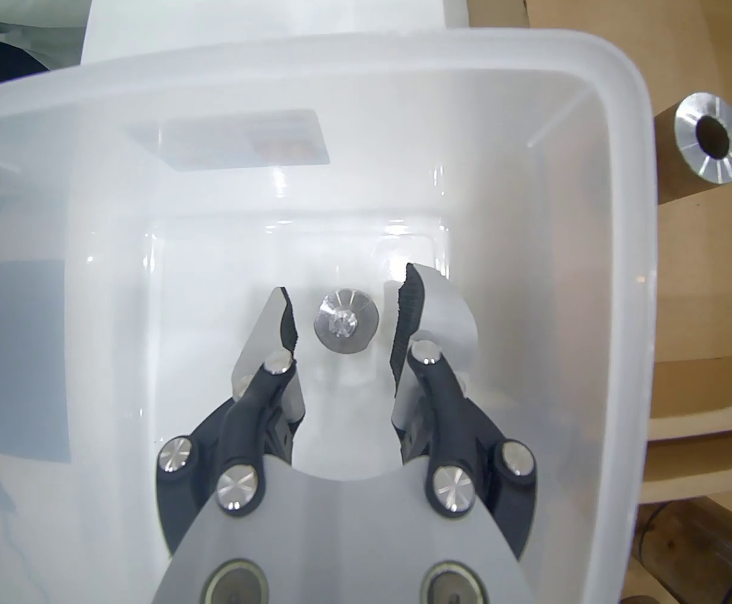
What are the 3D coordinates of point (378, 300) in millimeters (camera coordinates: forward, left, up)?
(153, -6, 1)

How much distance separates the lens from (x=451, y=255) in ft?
0.49

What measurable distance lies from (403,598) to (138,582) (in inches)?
8.72

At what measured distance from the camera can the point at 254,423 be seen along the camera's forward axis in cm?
7.1

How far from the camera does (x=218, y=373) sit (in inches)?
6.20

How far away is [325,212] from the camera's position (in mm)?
150

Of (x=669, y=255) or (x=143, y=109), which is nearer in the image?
(x=143, y=109)

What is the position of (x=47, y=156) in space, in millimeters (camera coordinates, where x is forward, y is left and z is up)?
(90, 114, 52)

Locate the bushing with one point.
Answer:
(704, 137)

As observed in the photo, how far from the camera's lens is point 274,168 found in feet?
0.35

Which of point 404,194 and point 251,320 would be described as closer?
point 404,194

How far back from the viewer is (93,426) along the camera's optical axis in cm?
15.9

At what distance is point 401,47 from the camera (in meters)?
0.06

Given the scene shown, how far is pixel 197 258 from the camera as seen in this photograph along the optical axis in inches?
6.14

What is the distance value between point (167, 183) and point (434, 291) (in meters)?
0.12

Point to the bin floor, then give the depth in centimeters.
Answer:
(194,296), 15.7 centimeters

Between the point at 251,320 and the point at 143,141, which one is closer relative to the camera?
the point at 143,141

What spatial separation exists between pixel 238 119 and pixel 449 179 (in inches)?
3.08

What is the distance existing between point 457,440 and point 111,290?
0.626ft
